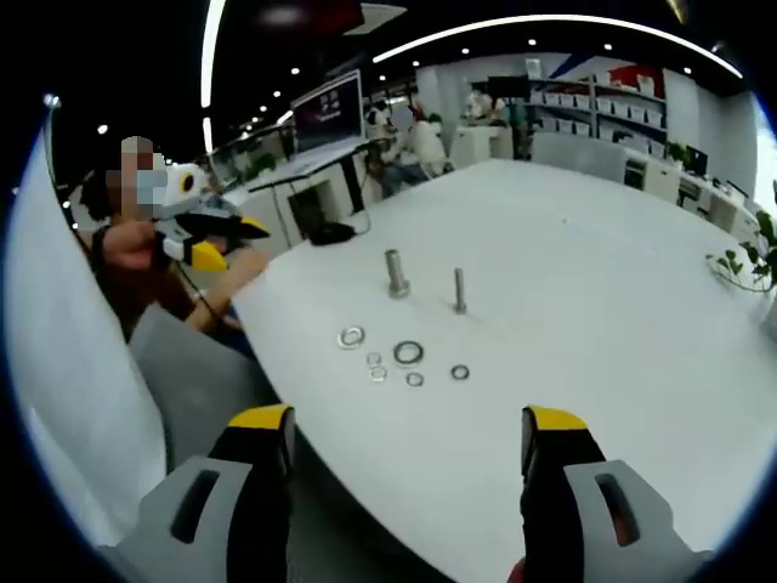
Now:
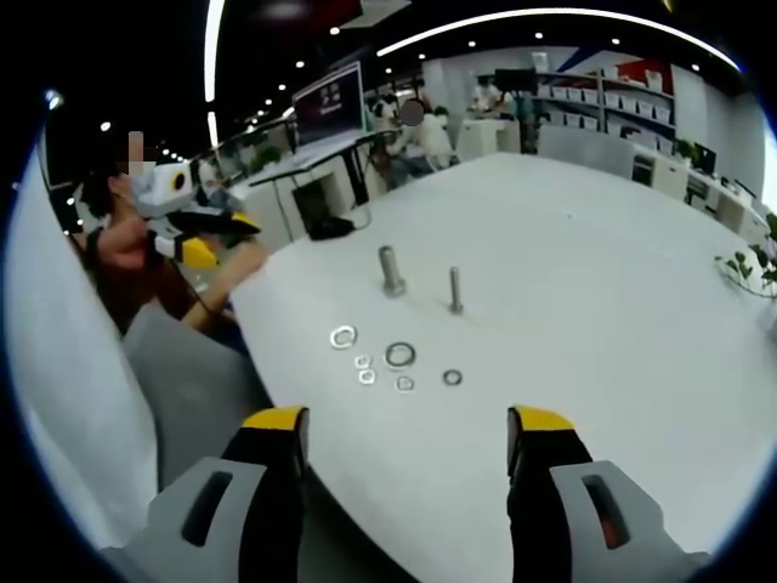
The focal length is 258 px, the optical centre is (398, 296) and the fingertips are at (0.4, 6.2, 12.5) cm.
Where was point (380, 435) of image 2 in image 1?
[392, 430]
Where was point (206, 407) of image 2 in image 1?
[212, 408]
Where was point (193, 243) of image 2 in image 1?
[203, 246]
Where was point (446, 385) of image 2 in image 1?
[454, 380]
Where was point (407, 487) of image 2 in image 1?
[422, 480]
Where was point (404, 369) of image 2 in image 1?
[413, 366]
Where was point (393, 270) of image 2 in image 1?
[398, 272]
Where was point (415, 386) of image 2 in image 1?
[424, 383]
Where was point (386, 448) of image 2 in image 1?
[399, 443]
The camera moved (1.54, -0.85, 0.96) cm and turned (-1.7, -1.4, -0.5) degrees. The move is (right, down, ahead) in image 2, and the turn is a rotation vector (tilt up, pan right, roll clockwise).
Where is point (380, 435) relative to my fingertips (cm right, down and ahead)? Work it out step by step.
Match in image 1: (392, 430)
Lens distortion: too large to triangulate
Depth ≈ 20.7 cm
Right of the camera ≈ -1.6 cm
Down from the camera ≈ 12.5 cm
Offset = (right, down, depth) - fingertips = (-1.6, 12.5, 20.7) - (0.4, 6.2, 12.5) = (-2.0, 6.3, 8.2) cm
Would the fingertips close on that exact spot? no
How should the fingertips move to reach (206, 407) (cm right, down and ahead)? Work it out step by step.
Match in image 1: (212, 408)
Lens distortion: too large to triangulate
Depth ≈ 19.6 cm
Right of the camera ≈ -20.1 cm
Down from the camera ≈ 11.7 cm
Offset = (right, down, depth) - fingertips = (-20.1, 11.7, 19.6) - (0.4, 6.2, 12.5) = (-20.5, 5.5, 7.1) cm
Would the fingertips close on that exact spot? no
